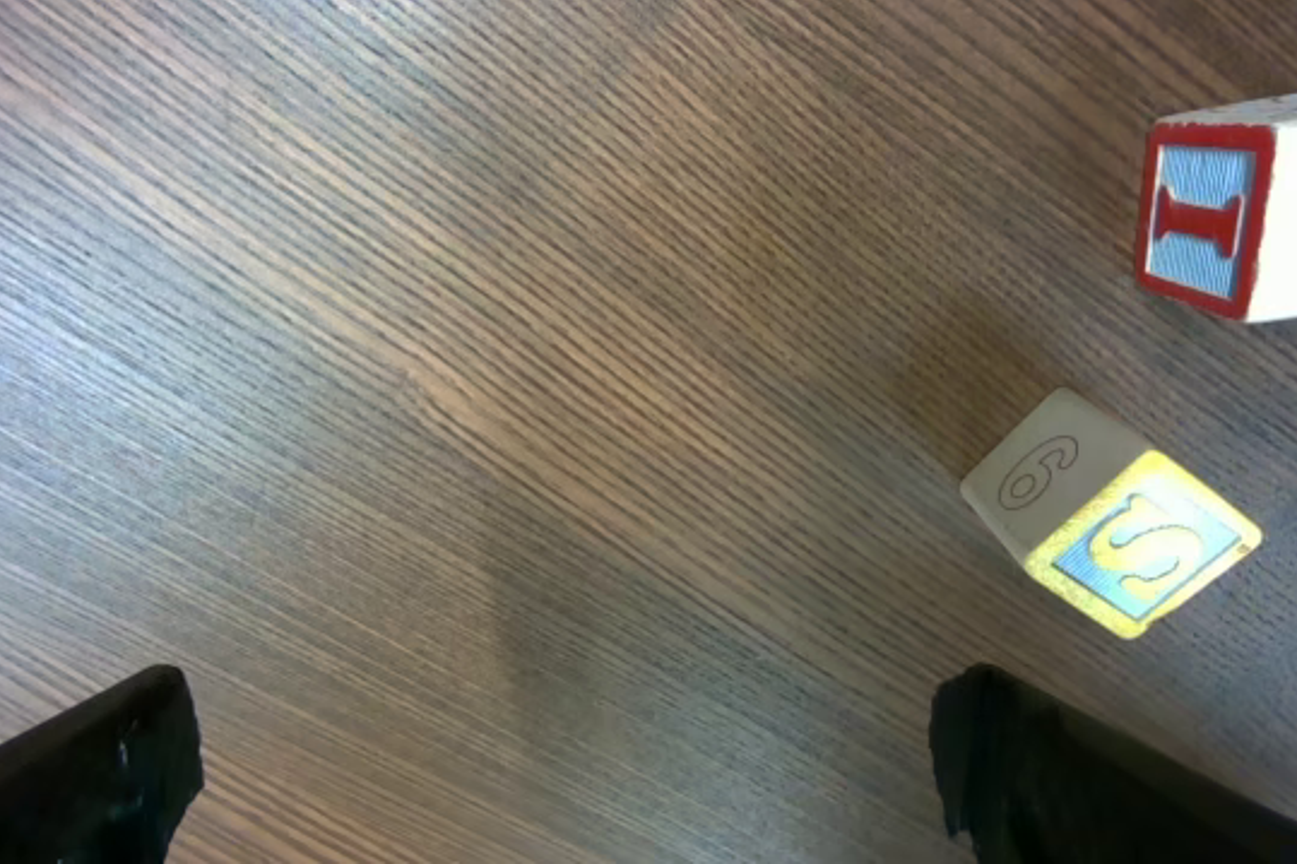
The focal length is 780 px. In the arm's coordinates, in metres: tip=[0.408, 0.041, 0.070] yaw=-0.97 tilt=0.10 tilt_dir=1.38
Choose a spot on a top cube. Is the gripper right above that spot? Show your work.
Top cube: pixel (1242, 203)
Going straight down, the gripper lands at: (601, 448)
Error right in the image ~ 0.098 m
Error up in the image ~ 0.056 m
Image right, in the arm's axes = (cos(yaw), sin(yaw)) = (cos(-0.97), sin(-0.97)) = (0.565, -0.825)
Image up, in the arm's axes = (-sin(yaw), cos(yaw)) = (0.825, 0.565)
Move = error right * image right + error up * image up = 0.098 * (0.565, -0.825) + 0.056 * (0.825, 0.565) = (0.102, -0.049) m
Target = tip + move = (0.408, 0.041) + (0.102, -0.049) = (0.510, -0.008) m
Length of the move = sqrt(0.102**2 + (-0.049)**2) = 0.113 m
Lined up (within 0.02 m)? 0.113 >= 0.02, so no
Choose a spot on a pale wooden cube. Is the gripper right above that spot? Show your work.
Pale wooden cube: pixel (1120, 530)
Going straight down, the gripper lands at: (601, 448)
Error right in the image ~ 0.092 m
Error up in the image ~ 0.001 m
Image right, in the arm's axes = (cos(yaw), sin(yaw)) = (cos(-0.97), sin(-0.97)) = (0.565, -0.825)
Image up, in the arm's axes = (-sin(yaw), cos(yaw)) = (0.825, 0.565)
Move = error right * image right + error up * image up = 0.092 * (0.565, -0.825) + 0.001 * (0.825, 0.565) = (0.053, -0.075) m
Target = tip + move = (0.408, 0.041) + (0.053, -0.075) = (0.461, -0.034) m
Length of the move = sqrt(0.053**2 + (-0.075)**2) = 0.092 m
Lined up (within 0.02 m)? 0.092 >= 0.02, so no
